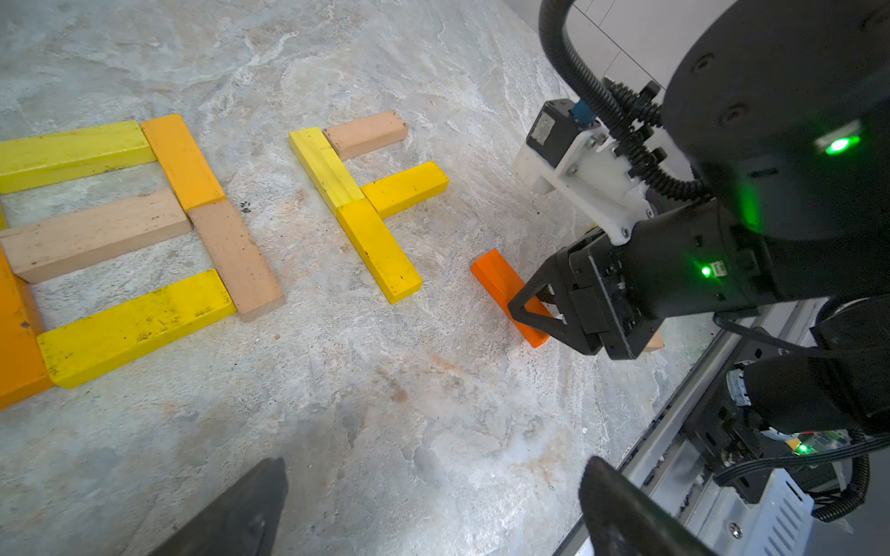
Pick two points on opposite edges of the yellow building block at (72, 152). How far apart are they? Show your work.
Actual size ~ 3.3 cm
Edge pixels: (68, 131), (78, 177)
Apparent size = sqrt((78 - 68)**2 + (177 - 131)**2) = 47 px
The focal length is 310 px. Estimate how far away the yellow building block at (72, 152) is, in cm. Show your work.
Depth = focal length * actual size / apparent size = 310 * 3.3 / 47 = 21.8 cm
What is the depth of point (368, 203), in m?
0.273
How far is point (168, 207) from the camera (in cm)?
22.0
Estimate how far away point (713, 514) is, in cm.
24.6
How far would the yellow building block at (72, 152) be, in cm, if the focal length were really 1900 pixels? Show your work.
Depth = focal length * actual size / apparent size = 1900 * 3.3 / 47 = 133.4 cm
